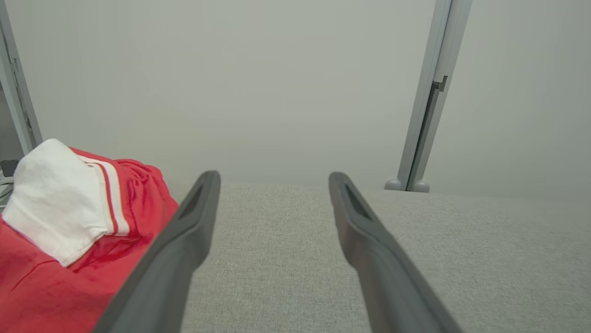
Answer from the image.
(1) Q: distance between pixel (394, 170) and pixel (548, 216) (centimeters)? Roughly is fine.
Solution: approx. 35 cm
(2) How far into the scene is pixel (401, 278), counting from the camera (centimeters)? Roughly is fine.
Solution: approx. 7 cm
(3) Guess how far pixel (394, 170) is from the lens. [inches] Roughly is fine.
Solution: approx. 29 in
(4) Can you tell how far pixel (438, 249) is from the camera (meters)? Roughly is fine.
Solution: approx. 0.32 m
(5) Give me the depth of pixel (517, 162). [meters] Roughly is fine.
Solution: approx. 0.70 m
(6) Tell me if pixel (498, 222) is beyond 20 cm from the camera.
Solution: yes
